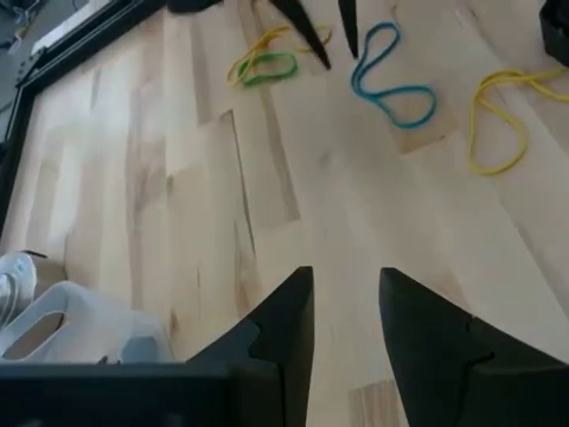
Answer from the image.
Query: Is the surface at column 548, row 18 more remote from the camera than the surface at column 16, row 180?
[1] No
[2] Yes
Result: [1] No
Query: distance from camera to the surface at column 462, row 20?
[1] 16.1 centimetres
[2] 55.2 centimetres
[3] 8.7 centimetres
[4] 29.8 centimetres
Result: [4] 29.8 centimetres
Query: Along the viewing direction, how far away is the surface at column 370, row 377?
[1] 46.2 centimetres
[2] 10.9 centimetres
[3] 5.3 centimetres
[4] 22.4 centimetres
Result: [4] 22.4 centimetres
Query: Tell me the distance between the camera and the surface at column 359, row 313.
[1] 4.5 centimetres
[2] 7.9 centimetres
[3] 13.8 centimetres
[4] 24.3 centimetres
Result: [4] 24.3 centimetres
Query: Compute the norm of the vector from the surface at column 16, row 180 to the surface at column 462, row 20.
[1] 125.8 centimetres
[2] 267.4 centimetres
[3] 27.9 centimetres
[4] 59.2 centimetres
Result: [4] 59.2 centimetres
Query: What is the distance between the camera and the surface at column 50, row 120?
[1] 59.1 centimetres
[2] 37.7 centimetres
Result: [1] 59.1 centimetres
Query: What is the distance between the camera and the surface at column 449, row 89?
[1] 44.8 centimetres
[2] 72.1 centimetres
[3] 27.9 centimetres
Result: [3] 27.9 centimetres
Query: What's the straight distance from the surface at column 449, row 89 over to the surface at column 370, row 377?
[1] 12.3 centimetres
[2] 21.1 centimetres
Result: [2] 21.1 centimetres
